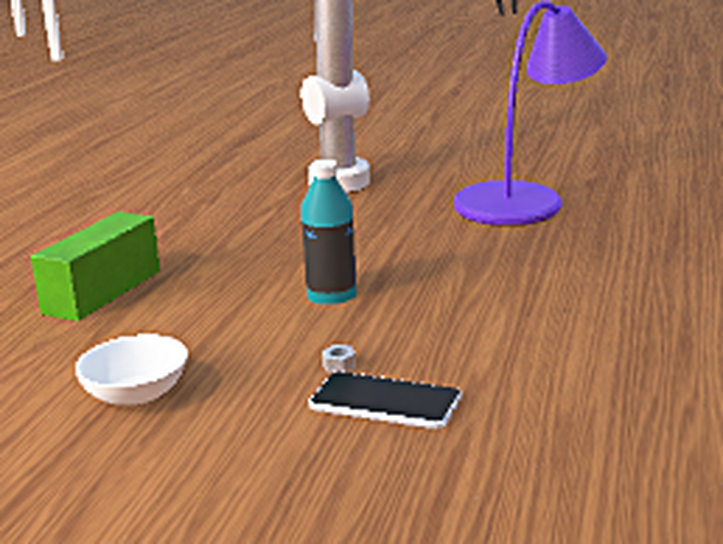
How big is the depth gap between the bottle at (329, 239) and the phone at (385, 399)? -> 0.6 ft
Please tell me the depth of the block at (96, 264) as seen from the camera. -> 4.3 ft
Relative to the camera, is pixel (315, 228) nearer than pixel (421, 37)? -> Yes
For this image, determine the depth of pixel (343, 408). -> 3.5 ft
how far between the block at (96, 264) and the bowl at (130, 368) -> 0.7 ft
Measure how far the bottle at (329, 239) and the phone at (385, 399) are from each other. -> 0.9 ft
From the camera, how far is the bowl at (130, 368)? -> 3.8 ft
